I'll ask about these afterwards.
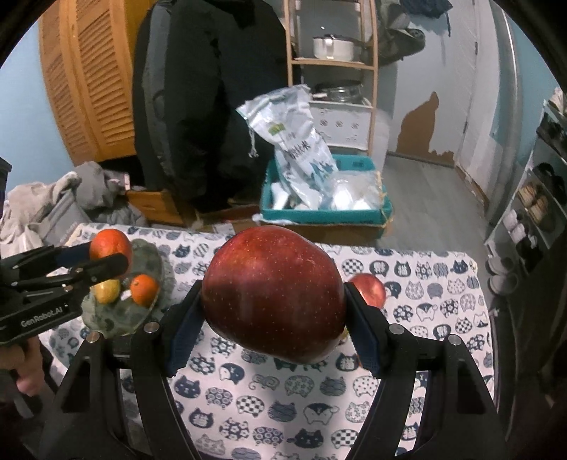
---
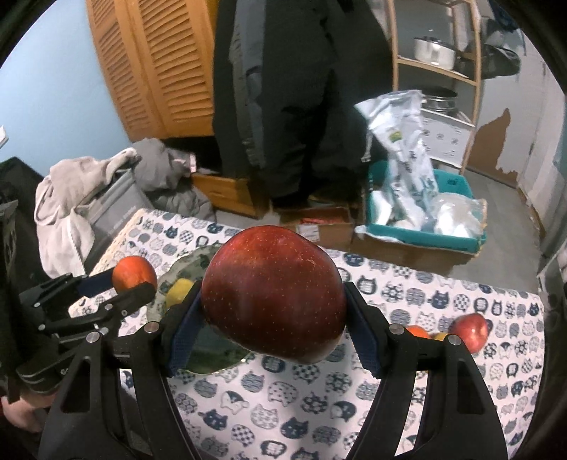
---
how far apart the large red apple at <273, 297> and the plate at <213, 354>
Approximately 32.3 centimetres
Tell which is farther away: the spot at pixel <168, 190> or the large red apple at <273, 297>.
The spot at pixel <168, 190>
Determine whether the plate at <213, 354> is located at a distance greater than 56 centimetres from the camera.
No
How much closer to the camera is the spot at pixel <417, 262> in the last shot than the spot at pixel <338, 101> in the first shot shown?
19.7 centimetres
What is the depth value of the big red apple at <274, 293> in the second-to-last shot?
Approximately 7.6 centimetres
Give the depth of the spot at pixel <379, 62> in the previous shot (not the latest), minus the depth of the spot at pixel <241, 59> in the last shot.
14.0 centimetres
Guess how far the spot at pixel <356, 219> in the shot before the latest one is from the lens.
Approximately 54.0 centimetres
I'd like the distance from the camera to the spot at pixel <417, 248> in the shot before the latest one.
Approximately 85.7 centimetres
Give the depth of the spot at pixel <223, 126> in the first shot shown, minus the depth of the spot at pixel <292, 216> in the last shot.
-27.0 centimetres
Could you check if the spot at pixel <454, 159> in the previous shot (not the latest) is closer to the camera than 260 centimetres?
Yes
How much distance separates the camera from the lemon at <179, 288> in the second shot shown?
Approximately 35.6 centimetres
